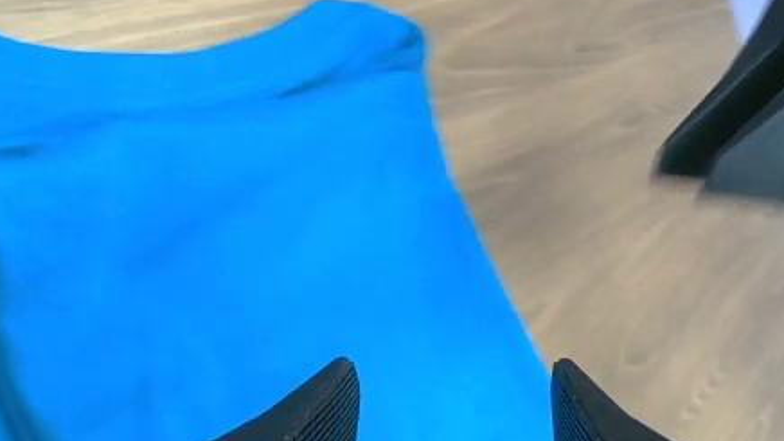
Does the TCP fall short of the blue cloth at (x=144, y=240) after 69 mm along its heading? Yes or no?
Yes.
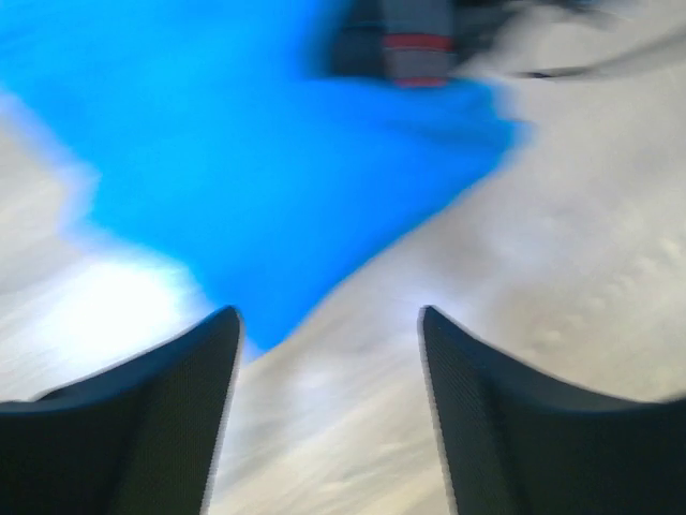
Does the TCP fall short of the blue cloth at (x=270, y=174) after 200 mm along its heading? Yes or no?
No.
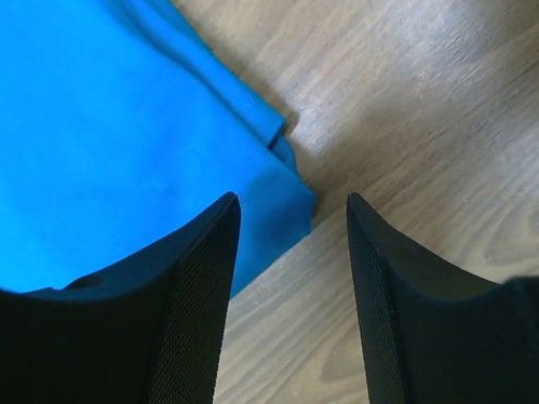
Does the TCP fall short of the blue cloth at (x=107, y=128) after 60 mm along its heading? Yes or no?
No.
